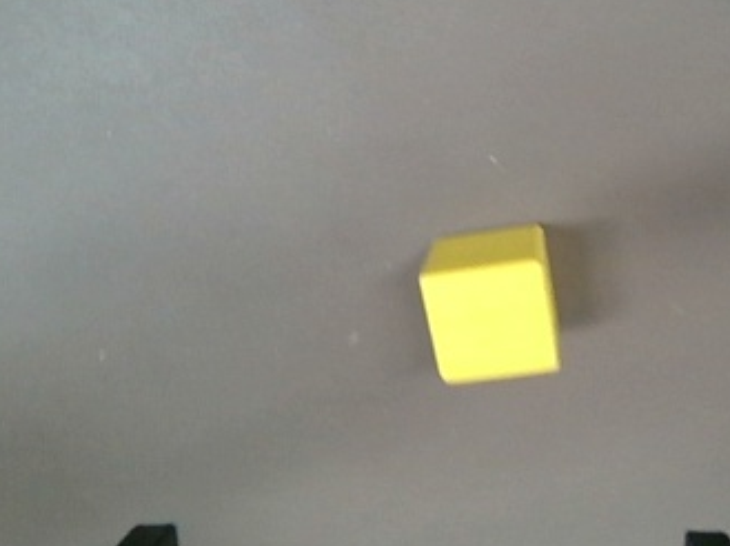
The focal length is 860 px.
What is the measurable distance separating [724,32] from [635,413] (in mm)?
182

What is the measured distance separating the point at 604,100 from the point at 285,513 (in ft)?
0.885

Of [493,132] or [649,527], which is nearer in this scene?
[493,132]

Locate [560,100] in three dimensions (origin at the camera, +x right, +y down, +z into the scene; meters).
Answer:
(0.083, -0.073, 0.354)

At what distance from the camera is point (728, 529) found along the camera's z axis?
413 mm

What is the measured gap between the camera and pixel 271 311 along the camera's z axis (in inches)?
16.63

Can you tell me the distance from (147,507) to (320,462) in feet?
0.334

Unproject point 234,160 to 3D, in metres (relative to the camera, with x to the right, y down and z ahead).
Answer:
(-0.057, -0.051, 0.398)

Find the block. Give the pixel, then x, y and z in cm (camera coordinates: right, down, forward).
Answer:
(493,307), at (5.2, 1.4, 34.2)

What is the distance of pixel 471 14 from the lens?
350mm

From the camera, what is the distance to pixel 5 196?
0.430 metres

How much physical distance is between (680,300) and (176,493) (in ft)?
0.917

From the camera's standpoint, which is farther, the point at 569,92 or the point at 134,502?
the point at 134,502

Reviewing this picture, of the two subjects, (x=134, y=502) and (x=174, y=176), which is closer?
(x=174, y=176)

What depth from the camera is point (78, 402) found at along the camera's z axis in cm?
46.6

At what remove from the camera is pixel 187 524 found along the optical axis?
48.2 centimetres

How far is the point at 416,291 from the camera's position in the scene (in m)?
0.402

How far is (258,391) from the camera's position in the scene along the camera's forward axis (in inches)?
17.35
